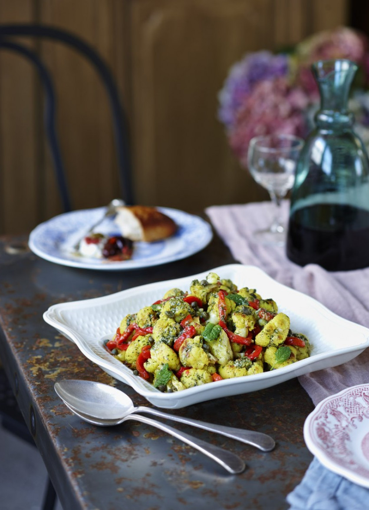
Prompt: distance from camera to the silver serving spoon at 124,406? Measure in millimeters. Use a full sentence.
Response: From the lens, the silver serving spoon at 124,406 is about 907 millimeters away.

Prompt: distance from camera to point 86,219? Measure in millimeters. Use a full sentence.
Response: From the lens, point 86,219 is about 1438 millimeters away.

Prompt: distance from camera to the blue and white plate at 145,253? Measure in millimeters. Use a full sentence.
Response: From the lens, the blue and white plate at 145,253 is about 1326 millimeters away.

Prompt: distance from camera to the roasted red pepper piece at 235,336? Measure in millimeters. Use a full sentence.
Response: From the lens, the roasted red pepper piece at 235,336 is about 950 millimeters away.

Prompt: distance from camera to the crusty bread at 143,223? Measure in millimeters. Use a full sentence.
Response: From the lens, the crusty bread at 143,223 is about 1336 millimeters away.

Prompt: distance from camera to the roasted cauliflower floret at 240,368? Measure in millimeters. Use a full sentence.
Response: From the lens, the roasted cauliflower floret at 240,368 is about 925 millimeters away.

